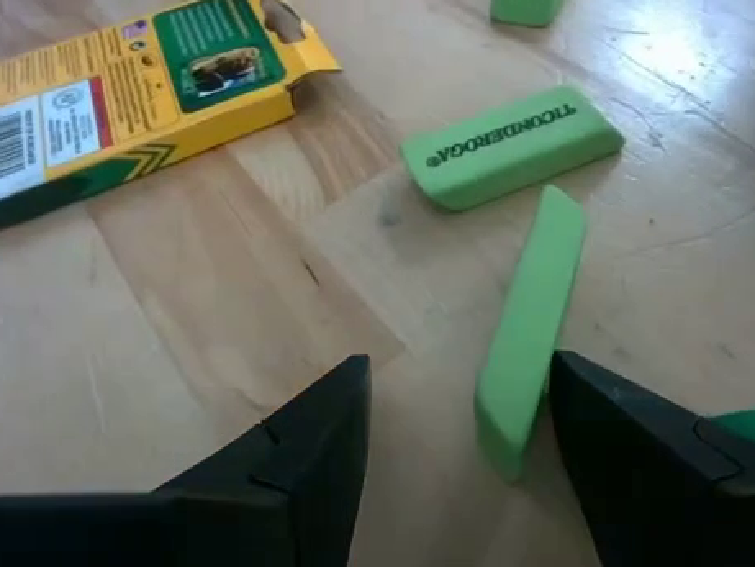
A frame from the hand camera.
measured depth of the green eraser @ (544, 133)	135 millimeters
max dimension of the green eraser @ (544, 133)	50 millimeters
